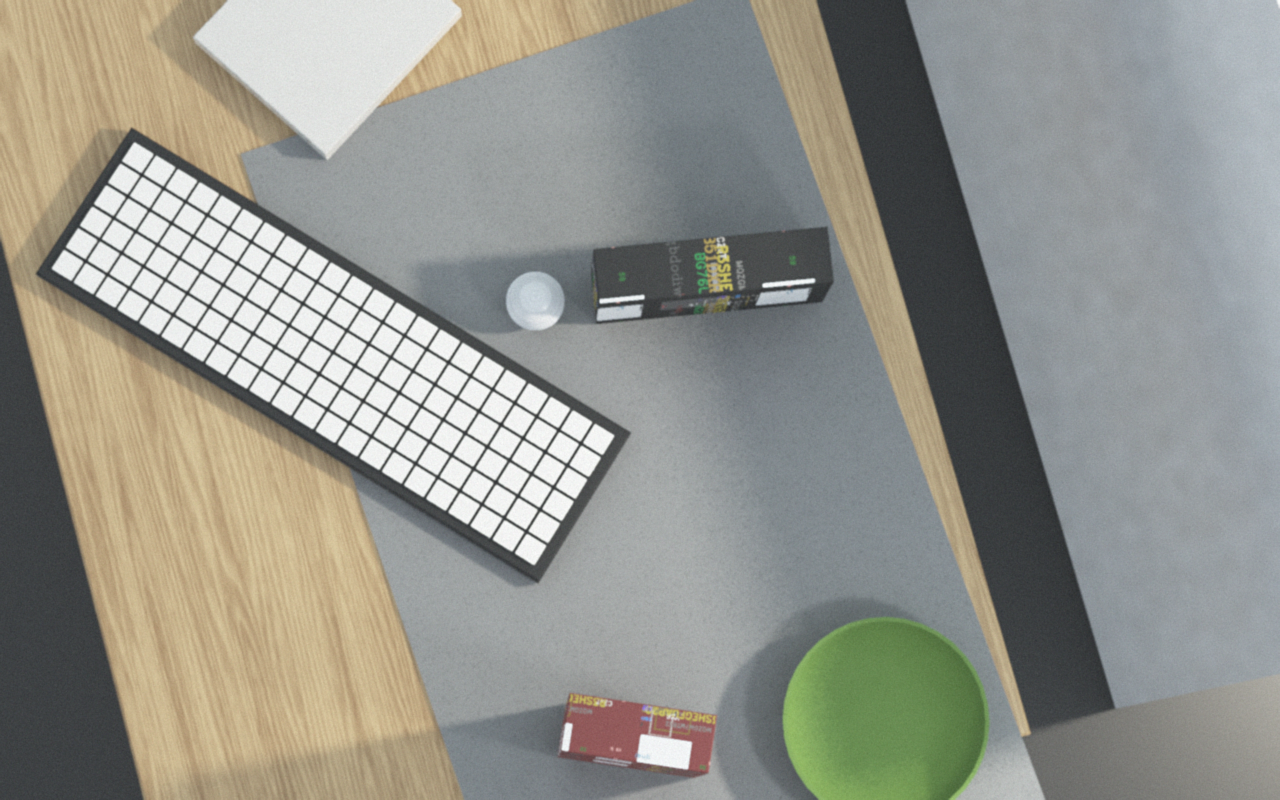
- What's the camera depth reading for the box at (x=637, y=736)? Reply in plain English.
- From the lens, the box at (x=637, y=736) is about 2.08 m away.
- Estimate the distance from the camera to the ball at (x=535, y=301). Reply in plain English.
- The distance between the lens and the ball at (x=535, y=301) is 2.25 m.
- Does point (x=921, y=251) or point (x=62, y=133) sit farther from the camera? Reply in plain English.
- Of point (x=921, y=251) and point (x=62, y=133), the one sitting further away is point (x=921, y=251).
